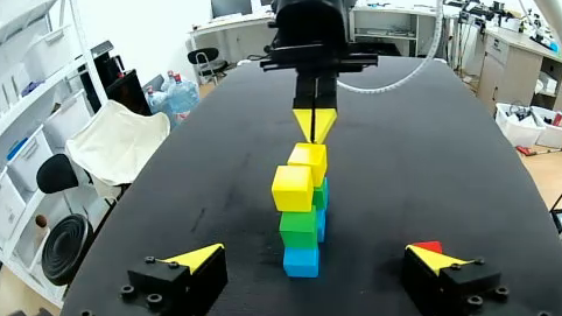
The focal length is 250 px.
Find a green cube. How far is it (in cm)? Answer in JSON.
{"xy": [297, 226], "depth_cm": 20.7}
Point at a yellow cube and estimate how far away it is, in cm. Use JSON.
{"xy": [293, 180], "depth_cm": 21.0}
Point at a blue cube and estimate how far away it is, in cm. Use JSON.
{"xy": [300, 261], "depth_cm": 21.0}
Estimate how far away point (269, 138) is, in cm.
41.8
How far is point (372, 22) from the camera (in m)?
2.470
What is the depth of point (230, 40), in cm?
292.5
